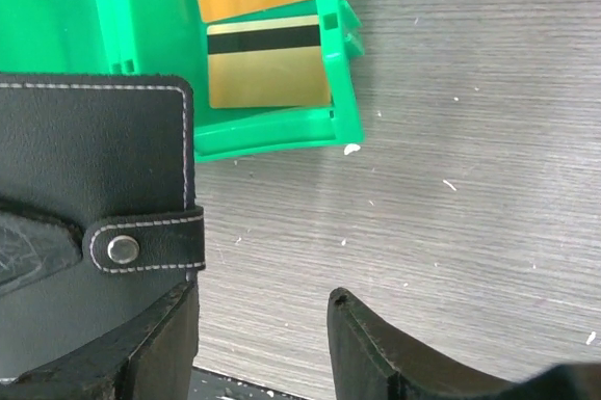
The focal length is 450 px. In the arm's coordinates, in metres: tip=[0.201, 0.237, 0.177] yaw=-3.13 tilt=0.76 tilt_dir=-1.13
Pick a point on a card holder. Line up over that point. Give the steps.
Card holder: pixel (53, 144)
Where the gripper would land: (356, 224)
Error right in the picture ≈ -0.052 m
Error up in the picture ≈ 0.050 m
Picture right, in the arm's axes = (cos(yaw), sin(yaw)) = (cos(-3.13), sin(-3.13)) = (-1.000, -0.012)
Picture up, in the arm's axes = (-sin(yaw), cos(yaw)) = (0.012, -1.000)
Move = error right × picture right + error up × picture up = -0.052 × (-1.000, -0.012) + 0.050 × (0.012, -1.000) = (0.053, -0.049) m
Target = tip + move = (0.201, 0.237) + (0.053, -0.049) = (0.254, 0.188) m
Distance to move = √(0.053² + (-0.049)²) = 0.072 m
Lined up before moving (within 0.02 m)? 0.072 ≥ 0.02, so no
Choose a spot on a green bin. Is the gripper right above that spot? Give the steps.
Green bin: pixel (148, 31)
Where the gripper would land: (356, 224)
Error right in the picture ≈ -0.107 m
Error up in the picture ≈ 0.114 m
Picture right, in the arm's axes = (cos(yaw), sin(yaw)) = (cos(-3.13), sin(-3.13)) = (-1.000, -0.012)
Picture up, in the arm's axes = (-sin(yaw), cos(yaw)) = (0.012, -1.000)
Move = error right × picture right + error up × picture up = -0.107 × (-1.000, -0.012) + 0.114 × (0.012, -1.000) = (0.108, -0.113) m
Target = tip + move = (0.201, 0.237) + (0.108, -0.113) = (0.309, 0.124) m
Distance to move = √(0.108² + (-0.113)²) = 0.156 m
Lined up (within 0.02 m)? 0.156 ≥ 0.02, so no
